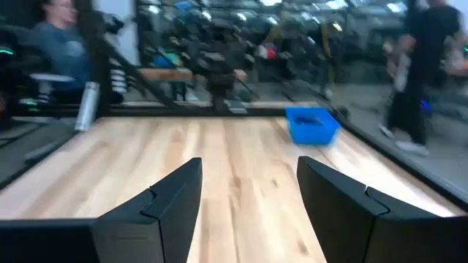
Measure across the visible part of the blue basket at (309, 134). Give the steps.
Real size ≈ 12.3 cm
Edges: (289, 126), (340, 126)
Apparent size = 340 − 289 = 51 px
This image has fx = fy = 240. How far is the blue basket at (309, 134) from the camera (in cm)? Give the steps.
Distance = focal length × real size / apparent size = 240 × 12.3 / 51 = 57.9 cm
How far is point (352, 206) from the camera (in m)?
0.066
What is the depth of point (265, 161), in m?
0.504
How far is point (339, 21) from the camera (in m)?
4.271
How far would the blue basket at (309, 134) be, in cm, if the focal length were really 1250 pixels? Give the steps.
Distance = focal length × real size / apparent size = 1250 × 12.3 / 51 = 301.5 cm
